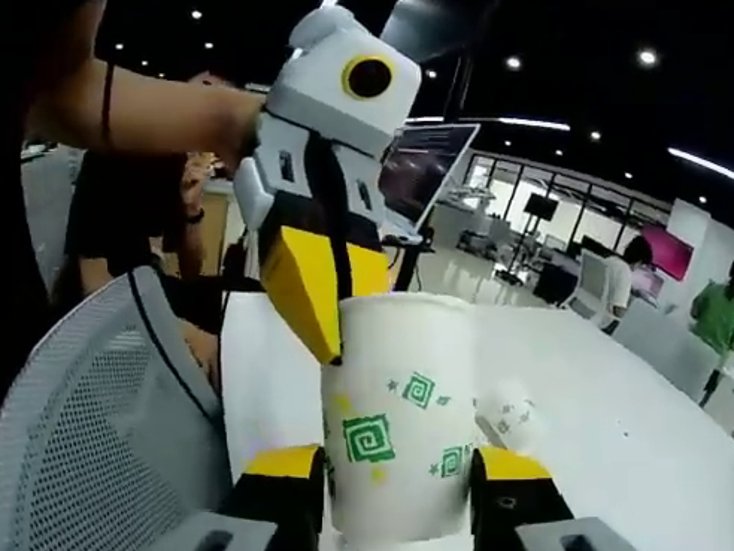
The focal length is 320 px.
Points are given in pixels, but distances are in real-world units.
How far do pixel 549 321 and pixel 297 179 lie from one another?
3.109 ft

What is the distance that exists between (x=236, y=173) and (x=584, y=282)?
2.344m

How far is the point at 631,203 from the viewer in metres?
3.915

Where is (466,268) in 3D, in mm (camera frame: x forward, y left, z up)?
(4358, -1415, 116)

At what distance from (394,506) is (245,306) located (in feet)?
1.524

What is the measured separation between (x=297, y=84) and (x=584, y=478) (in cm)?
50.0

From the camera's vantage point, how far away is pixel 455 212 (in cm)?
496.4

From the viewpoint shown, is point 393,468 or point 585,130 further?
point 585,130

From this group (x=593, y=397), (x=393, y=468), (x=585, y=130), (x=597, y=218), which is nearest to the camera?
(x=393, y=468)

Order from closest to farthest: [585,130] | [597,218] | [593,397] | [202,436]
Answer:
[202,436] < [593,397] < [585,130] < [597,218]

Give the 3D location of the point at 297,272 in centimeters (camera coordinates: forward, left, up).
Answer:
(10.5, 2.4, 0.1)

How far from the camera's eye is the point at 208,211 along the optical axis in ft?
5.415

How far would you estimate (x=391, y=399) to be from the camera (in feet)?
0.301

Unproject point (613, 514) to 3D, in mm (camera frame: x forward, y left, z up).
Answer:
(209, -299, -291)

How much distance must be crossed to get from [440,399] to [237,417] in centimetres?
27.1

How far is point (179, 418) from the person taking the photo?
21.0 cm

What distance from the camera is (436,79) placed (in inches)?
159.28

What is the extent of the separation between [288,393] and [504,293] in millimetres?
3793

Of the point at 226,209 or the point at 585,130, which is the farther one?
the point at 585,130

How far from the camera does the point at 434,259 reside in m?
4.273

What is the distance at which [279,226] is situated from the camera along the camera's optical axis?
0.112 meters

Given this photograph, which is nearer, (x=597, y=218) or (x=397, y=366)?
(x=397, y=366)

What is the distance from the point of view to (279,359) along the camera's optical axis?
0.396 meters
